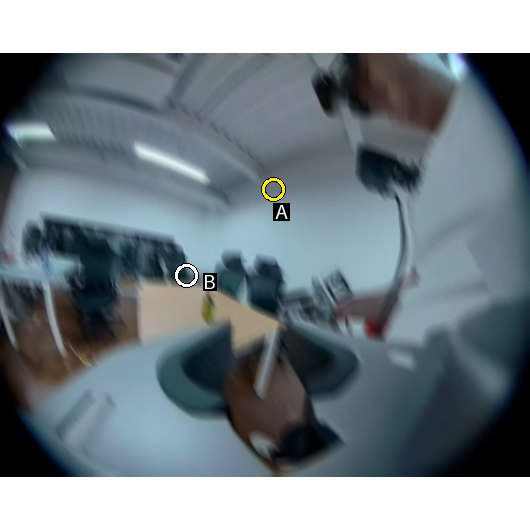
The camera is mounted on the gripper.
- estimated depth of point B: 1.71 meters
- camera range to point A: 1.63 meters
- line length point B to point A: 1.79 meters
